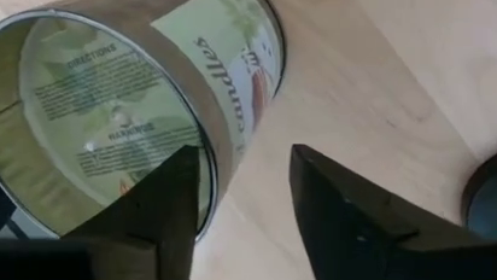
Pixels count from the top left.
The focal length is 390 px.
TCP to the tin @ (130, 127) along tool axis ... 15 mm
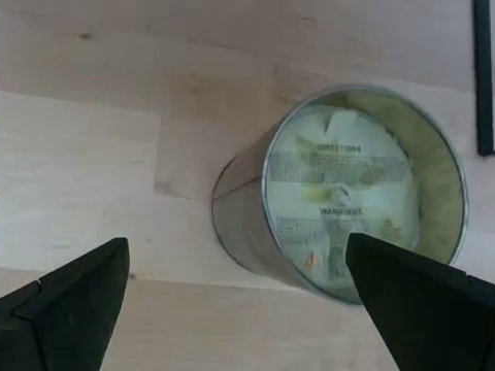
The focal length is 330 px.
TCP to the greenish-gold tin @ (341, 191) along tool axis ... 22 mm
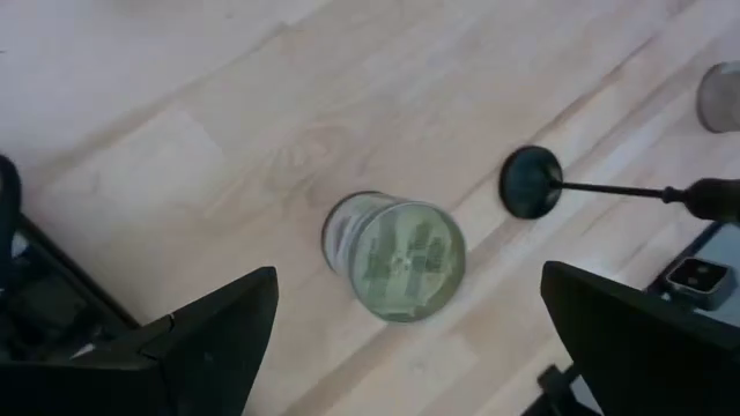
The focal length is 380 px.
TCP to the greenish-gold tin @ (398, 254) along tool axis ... 99 mm
